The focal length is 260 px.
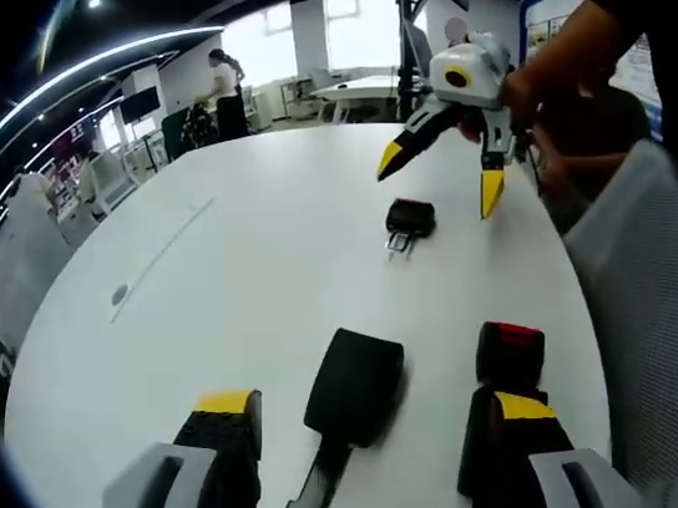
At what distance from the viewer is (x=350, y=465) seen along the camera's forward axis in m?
0.130

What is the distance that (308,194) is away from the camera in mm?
388

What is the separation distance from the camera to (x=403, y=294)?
0.745 ft

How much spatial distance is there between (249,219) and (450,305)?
28.6 centimetres

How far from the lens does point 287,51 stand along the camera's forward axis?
11.706 ft

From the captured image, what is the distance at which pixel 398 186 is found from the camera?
1.230 feet

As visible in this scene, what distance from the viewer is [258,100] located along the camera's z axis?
384.0 cm

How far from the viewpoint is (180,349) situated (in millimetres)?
215

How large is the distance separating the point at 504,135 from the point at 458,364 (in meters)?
0.227

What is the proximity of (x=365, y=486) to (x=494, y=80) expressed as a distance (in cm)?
35.4

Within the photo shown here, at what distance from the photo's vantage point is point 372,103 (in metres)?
2.204

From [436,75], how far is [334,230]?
214 millimetres

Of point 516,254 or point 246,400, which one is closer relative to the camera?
point 246,400

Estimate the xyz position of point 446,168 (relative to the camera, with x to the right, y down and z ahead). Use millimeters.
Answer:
(179, -148, 405)

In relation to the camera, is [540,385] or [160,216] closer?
[540,385]

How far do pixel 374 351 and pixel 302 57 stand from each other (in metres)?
4.896

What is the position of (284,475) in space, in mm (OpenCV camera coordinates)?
(-42, 147, 129)

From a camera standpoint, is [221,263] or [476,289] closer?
[476,289]

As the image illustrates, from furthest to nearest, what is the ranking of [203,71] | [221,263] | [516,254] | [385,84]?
[203,71] > [385,84] > [221,263] > [516,254]

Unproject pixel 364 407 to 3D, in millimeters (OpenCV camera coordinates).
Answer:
(13, 91, 137)

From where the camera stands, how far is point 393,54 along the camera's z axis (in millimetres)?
3176

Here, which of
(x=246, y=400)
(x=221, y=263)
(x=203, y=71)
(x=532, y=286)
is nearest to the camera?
(x=246, y=400)

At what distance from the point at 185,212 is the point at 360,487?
488 mm
